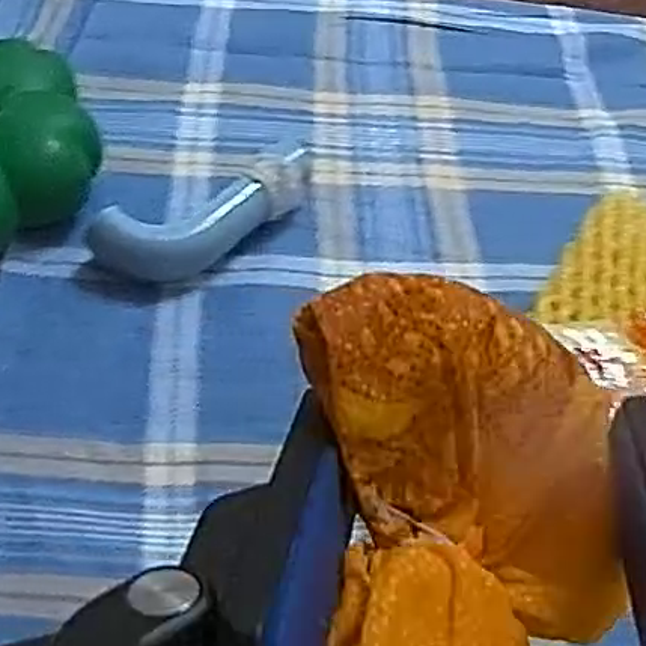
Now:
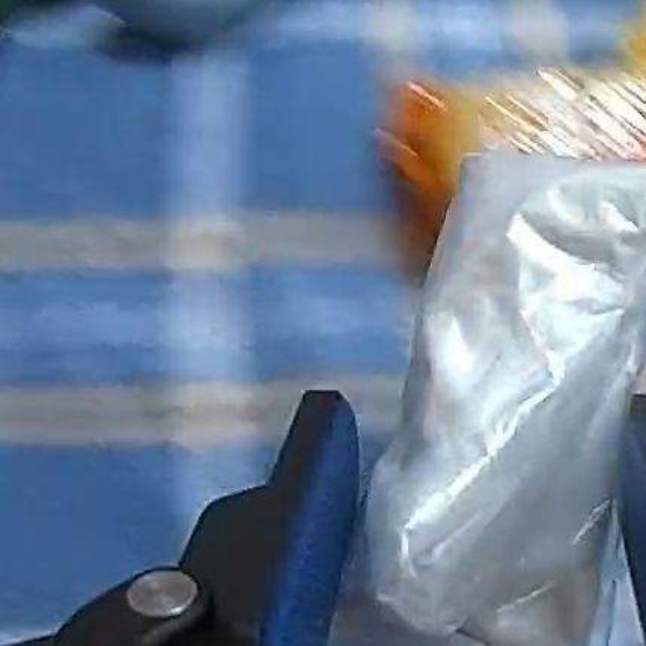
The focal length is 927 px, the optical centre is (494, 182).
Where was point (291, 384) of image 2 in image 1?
hidden
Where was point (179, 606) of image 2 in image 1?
on the gripper
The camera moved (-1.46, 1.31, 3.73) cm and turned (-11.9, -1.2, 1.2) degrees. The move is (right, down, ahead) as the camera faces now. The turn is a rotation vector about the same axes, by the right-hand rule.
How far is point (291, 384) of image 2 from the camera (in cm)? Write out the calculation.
In image 1: hidden, so can't triangulate
Estimated depth ≈ 17.4 cm
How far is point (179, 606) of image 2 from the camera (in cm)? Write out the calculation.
In image 1: it moves with the camera, so can't triangulate
Estimated depth ≈ 7.3 cm
